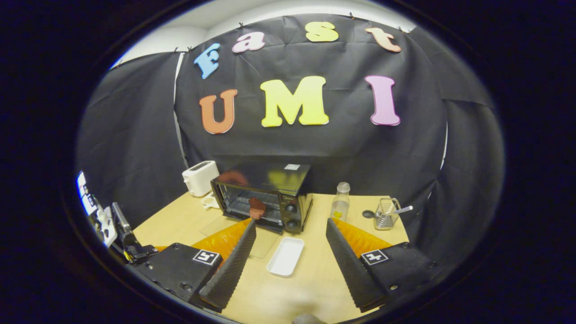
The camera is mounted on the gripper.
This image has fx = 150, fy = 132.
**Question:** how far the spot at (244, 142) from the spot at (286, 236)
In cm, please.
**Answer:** 64.0 cm

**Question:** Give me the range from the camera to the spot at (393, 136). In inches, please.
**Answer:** 22.6 in

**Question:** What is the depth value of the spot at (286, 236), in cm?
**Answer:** 44.6 cm

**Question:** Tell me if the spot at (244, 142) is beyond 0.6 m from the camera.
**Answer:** yes

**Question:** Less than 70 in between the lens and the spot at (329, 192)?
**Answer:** yes

